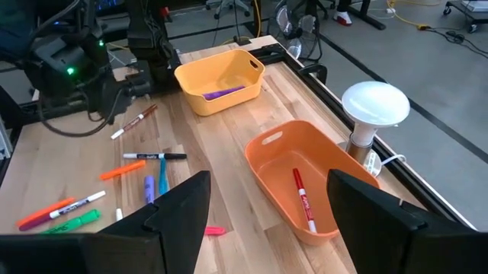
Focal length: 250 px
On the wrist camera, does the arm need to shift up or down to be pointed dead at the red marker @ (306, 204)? down
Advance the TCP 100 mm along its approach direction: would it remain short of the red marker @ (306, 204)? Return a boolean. true
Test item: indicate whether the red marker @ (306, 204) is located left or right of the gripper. right
